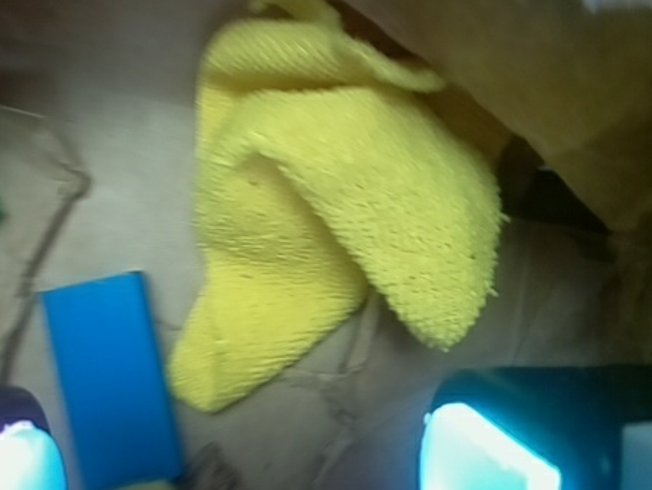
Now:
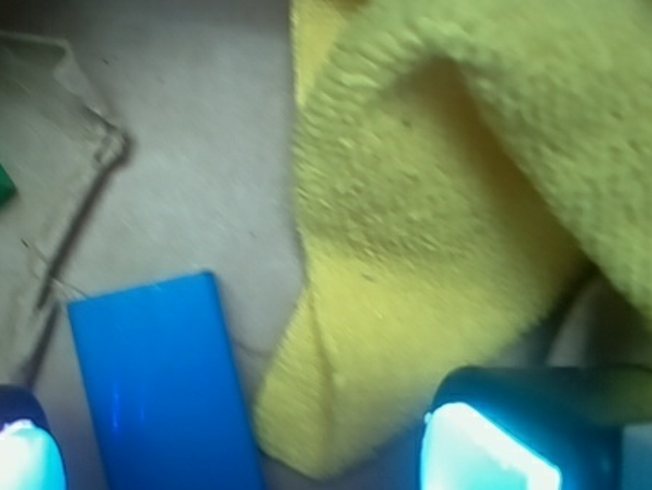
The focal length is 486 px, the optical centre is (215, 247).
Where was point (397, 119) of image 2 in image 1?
[246, 181]
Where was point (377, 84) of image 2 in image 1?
[229, 163]
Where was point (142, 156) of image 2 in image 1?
[96, 190]
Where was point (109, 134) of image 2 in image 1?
[72, 176]
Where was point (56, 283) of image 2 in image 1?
[34, 279]
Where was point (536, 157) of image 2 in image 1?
[320, 208]
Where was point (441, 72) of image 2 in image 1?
[263, 159]
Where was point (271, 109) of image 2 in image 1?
[186, 160]
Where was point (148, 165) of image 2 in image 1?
[100, 197]
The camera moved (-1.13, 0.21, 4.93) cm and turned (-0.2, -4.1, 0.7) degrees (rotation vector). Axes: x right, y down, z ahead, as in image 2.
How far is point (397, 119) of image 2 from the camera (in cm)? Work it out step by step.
Same point in image 1: (246, 181)
Lens distortion: small
Without the rotation = (246, 181) rotated by (0.2, 4.1, -0.7) degrees = (280, 178)
Parallax in x = 280 - 397 = -117 px
Pixels from centre = 280 - 215 = 65 px
Depth = (focal length · move right - pixels from centre · move ahead) / parallax = (486 · (-1.13) - 65 · 4.93) / (-117) = (-549.18 - 320.45) / (-117) = -869.63 / (-117) = 7.4 cm
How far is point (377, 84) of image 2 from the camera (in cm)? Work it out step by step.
Same point in image 1: (229, 163)
Lens distortion: small
Without the rotation = (229, 163) rotated by (0.2, 4.1, -0.7) degrees = (263, 160)
Parallax in x = 263 - 377 = -114 px
Pixels from centre = 263 - 215 = 48 px
Depth = (focal length · move right - pixels from centre · move ahead) / parallax = (486 · (-1.13) - 48 · 4.93) / (-114) = (-549.18 - 236.64) / (-114) = -785.82 / (-114) = 6.9 cm
